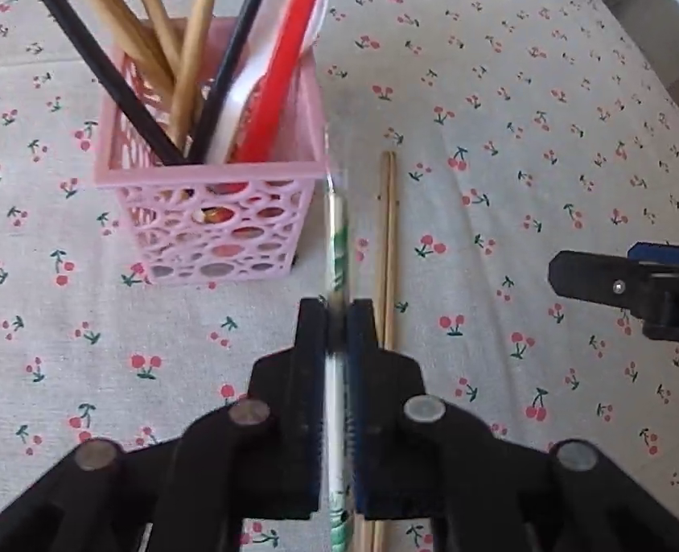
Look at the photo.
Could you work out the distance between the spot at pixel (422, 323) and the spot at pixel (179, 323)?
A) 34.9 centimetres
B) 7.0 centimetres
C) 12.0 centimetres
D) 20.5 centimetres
C
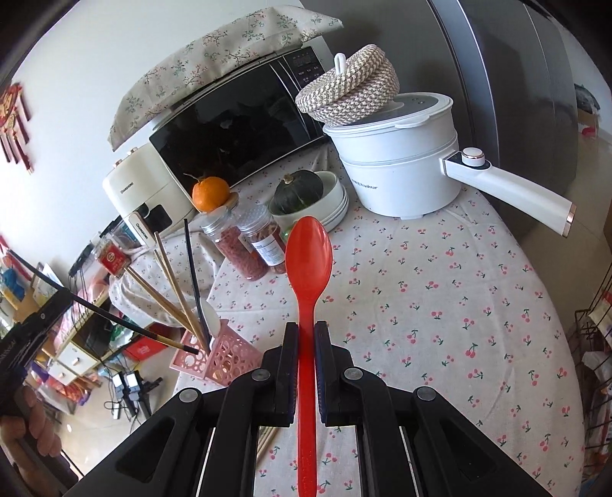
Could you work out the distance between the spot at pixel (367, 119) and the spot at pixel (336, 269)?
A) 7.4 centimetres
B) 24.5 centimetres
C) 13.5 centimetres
B
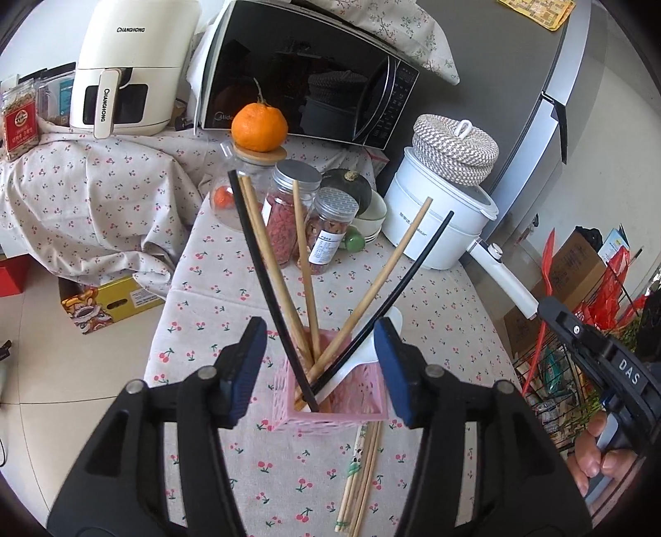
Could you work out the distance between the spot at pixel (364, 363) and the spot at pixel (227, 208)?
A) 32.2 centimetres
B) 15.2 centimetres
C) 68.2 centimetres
A
